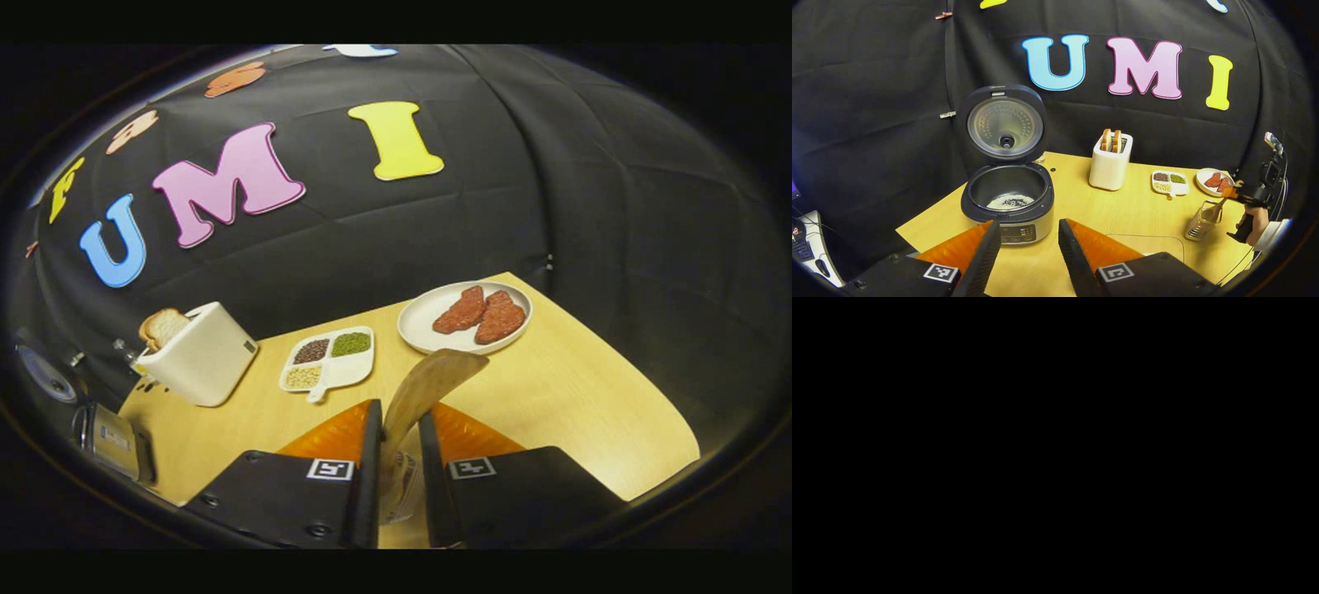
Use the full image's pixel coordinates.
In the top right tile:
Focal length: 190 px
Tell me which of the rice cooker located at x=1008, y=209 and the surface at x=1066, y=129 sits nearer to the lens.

The rice cooker located at x=1008, y=209 is closer to the camera.

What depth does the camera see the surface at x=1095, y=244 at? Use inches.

That's 4.3 in.

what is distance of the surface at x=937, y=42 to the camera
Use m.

Depth: 0.804 m.

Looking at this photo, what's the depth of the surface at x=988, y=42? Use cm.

Maybe 86.7 cm.

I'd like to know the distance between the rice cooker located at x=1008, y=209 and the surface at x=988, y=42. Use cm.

Just about 98.7 cm.

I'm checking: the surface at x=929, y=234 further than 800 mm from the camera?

no

